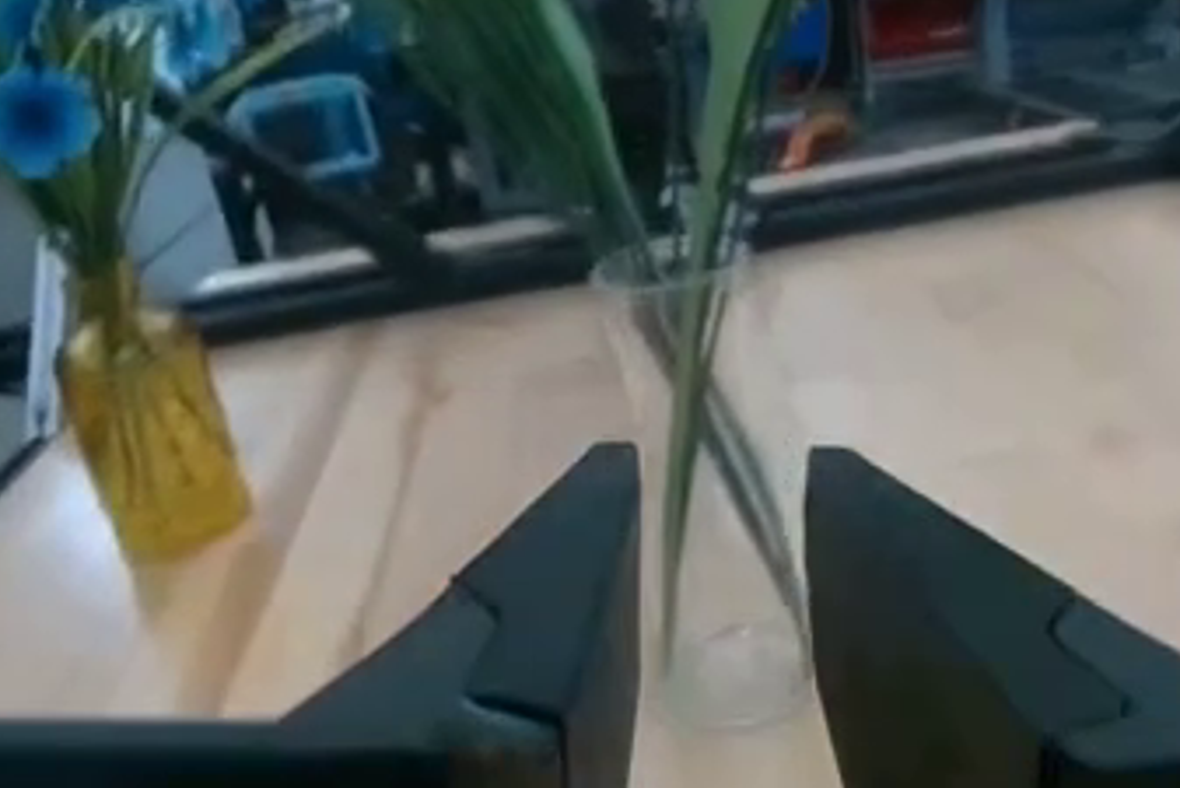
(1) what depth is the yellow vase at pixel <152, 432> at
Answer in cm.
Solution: 48.8
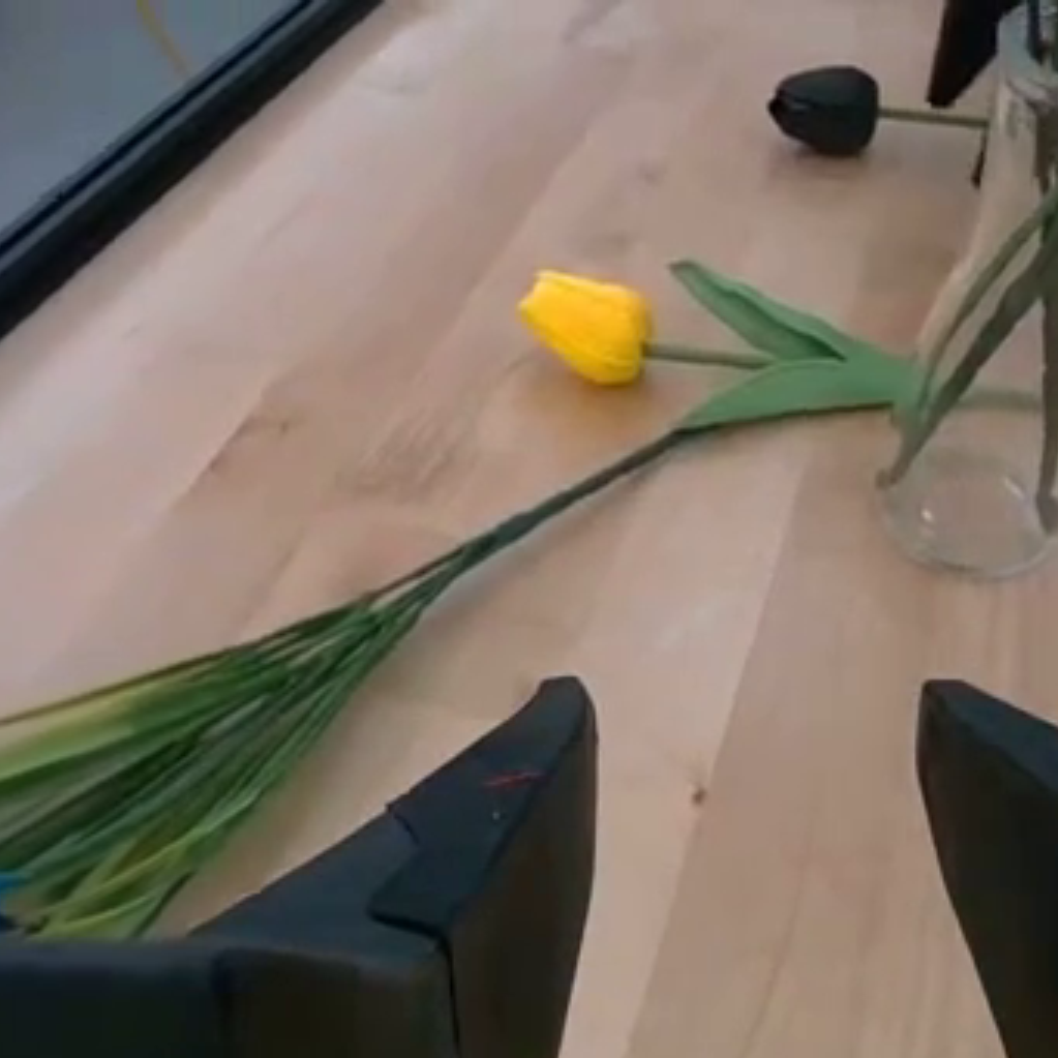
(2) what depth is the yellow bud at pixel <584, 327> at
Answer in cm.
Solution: 33.2
